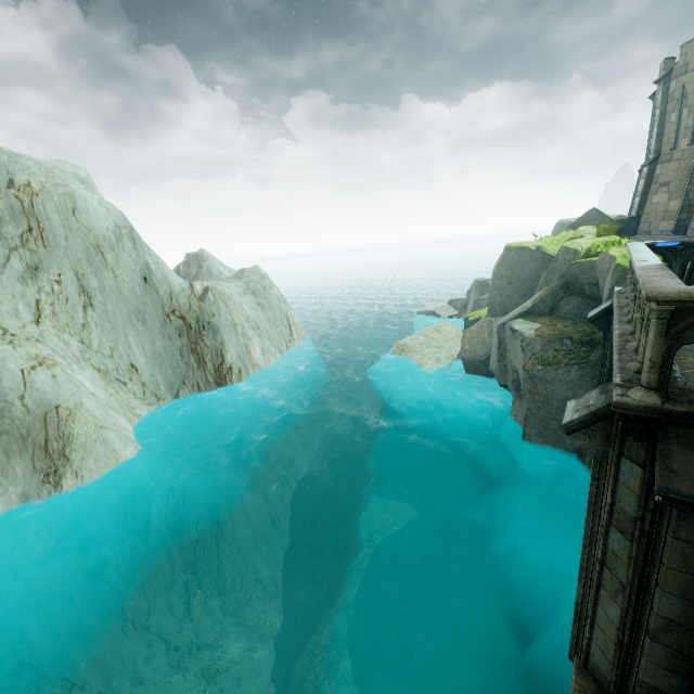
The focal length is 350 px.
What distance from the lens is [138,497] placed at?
14.4m

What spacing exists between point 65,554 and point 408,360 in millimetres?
18607

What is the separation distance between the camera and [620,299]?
29.4ft

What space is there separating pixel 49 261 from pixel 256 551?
17.6 metres

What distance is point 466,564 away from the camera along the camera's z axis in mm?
12609

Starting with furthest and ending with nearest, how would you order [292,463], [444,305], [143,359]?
[444,305] > [292,463] > [143,359]

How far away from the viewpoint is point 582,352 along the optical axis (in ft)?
38.6

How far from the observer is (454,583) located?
471 inches

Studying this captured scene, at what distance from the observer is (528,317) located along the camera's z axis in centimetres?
1468

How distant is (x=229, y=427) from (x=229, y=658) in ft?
34.5

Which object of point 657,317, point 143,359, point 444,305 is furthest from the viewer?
point 444,305

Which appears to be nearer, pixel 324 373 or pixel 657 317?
pixel 657 317

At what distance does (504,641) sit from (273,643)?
1014cm

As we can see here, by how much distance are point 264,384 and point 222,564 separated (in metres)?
10.5

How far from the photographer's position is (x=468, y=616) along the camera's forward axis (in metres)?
10.9

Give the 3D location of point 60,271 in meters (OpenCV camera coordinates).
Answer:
(-14.13, -3.71, 17.09)

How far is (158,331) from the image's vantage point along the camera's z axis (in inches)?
789

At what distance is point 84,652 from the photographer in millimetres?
11156

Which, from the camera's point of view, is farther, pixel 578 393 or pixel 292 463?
pixel 292 463

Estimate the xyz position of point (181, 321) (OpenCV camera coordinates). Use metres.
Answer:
(-9.87, -1.52, 20.72)

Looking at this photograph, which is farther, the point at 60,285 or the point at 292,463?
the point at 292,463

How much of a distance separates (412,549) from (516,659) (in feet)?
14.5

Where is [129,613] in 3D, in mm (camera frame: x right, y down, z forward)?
(-8008, 9806, 12781)
